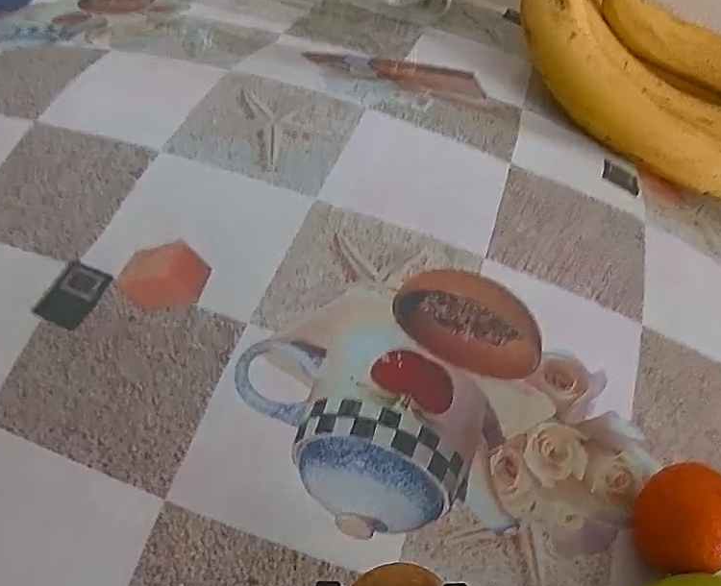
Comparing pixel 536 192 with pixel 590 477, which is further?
pixel 536 192

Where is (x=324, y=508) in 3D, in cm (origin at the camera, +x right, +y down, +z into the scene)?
(-1.0, 5.8, 15.2)

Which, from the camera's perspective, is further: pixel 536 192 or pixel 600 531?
pixel 536 192

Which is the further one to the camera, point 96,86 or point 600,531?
point 96,86

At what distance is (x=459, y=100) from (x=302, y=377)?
17.3 centimetres

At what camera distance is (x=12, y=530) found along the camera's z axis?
13.2cm

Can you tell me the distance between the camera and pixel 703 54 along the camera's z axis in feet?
0.91

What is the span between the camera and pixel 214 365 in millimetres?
172

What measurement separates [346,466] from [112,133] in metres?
0.17

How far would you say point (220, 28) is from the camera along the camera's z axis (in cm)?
29.2

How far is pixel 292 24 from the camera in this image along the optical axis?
307 millimetres

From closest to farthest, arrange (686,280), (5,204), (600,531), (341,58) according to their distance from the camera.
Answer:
(600,531), (5,204), (686,280), (341,58)

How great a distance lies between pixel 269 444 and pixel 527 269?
0.378ft

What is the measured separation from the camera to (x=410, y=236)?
8.45 inches

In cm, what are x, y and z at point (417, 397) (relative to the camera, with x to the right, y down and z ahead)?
(1.7, 3.2, 17.7)

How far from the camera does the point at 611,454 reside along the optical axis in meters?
0.18

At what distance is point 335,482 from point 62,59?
245 millimetres

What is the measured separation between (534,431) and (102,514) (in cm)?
13.1

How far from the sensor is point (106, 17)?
0.965 ft

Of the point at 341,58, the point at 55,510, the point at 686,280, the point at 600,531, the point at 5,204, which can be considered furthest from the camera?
the point at 341,58

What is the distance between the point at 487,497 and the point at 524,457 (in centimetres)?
1.8

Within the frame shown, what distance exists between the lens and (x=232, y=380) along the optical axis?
170mm

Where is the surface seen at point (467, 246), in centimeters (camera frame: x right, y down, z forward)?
(3.9, -1.8, 21.7)
